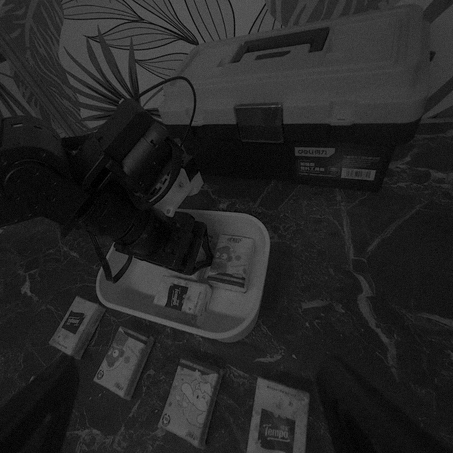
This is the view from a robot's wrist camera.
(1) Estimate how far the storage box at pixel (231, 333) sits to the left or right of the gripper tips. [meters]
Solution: 0.037 meters to the right to line up with the storage box at pixel (231, 333).
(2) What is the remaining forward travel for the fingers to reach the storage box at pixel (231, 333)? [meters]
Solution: 0.137 meters from the fingertips.
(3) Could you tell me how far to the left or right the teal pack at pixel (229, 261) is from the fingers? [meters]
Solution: About 0.046 meters to the right, I think.
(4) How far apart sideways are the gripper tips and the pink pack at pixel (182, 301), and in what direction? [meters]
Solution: 0.022 meters to the left, more or less.
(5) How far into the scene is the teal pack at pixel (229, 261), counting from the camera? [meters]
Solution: Estimated at 0.367 meters.
